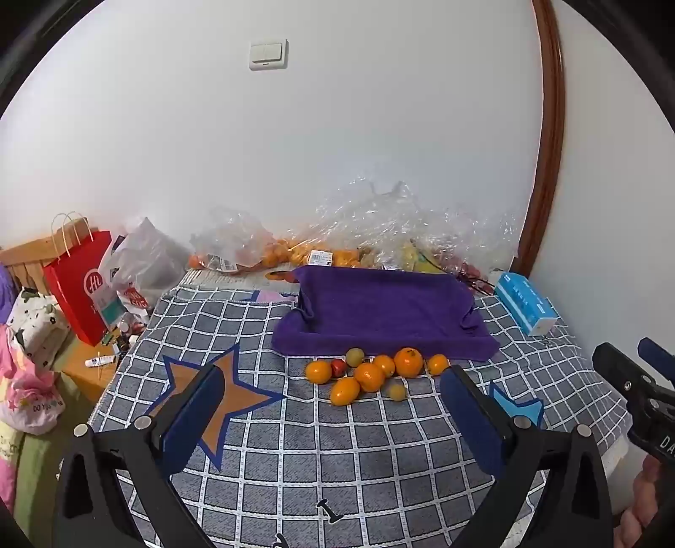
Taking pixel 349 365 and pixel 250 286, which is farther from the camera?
pixel 250 286

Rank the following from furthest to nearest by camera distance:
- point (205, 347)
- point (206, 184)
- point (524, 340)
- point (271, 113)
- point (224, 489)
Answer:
point (206, 184) > point (271, 113) > point (524, 340) > point (205, 347) > point (224, 489)

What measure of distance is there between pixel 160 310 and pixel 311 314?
0.298 metres

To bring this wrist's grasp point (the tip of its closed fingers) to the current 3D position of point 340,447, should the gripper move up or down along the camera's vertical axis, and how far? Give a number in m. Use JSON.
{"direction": "down", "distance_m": 0.138}

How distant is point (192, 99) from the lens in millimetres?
432

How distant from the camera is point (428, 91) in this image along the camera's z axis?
45.5 cm

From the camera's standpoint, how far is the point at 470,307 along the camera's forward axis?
45.2cm

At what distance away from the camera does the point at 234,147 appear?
0.520 metres

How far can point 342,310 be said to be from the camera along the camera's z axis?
0.470 meters

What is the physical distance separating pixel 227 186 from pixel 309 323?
41.7cm

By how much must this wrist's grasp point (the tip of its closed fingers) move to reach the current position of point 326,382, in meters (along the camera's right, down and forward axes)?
(-0.008, 0.087, 0.209)

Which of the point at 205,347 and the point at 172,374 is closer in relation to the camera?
the point at 172,374

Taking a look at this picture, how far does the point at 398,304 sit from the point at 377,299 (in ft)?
0.139

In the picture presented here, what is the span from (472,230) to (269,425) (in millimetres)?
531

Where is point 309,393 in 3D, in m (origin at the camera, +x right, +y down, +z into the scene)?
(-0.031, 0.132, 0.325)

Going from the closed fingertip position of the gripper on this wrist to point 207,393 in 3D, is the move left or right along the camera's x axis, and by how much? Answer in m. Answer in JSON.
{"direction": "left", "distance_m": 0.049}

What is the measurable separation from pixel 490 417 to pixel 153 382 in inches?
15.23

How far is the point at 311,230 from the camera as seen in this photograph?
582 millimetres

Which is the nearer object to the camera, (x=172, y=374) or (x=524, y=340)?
(x=172, y=374)

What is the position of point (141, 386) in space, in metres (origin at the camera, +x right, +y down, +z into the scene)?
(-0.272, 0.133, 0.277)

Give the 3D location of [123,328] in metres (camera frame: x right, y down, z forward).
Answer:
(-0.602, 0.101, 0.562)

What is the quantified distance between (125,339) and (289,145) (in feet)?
2.207

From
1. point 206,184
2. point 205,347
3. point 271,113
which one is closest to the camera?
point 205,347

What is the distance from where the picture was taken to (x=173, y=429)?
0.202 ft

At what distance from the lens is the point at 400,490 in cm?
21.3

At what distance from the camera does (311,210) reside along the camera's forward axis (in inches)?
22.43

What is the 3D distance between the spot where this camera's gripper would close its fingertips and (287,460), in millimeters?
188
